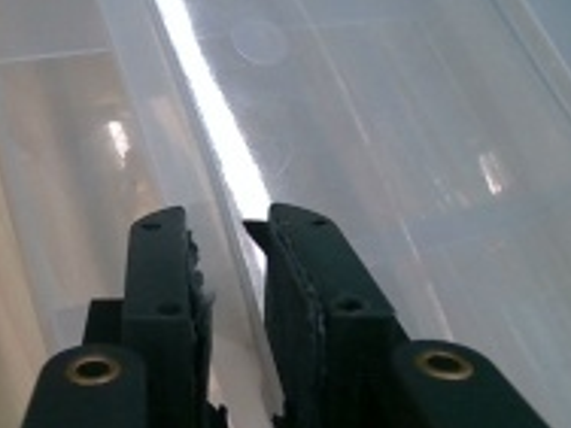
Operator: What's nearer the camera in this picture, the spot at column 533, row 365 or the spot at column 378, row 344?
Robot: spot at column 378, row 344
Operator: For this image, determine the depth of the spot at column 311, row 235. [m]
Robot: 0.096
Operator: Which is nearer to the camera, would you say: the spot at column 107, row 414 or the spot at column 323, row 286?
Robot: spot at column 107, row 414
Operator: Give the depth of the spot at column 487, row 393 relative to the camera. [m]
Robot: 0.069
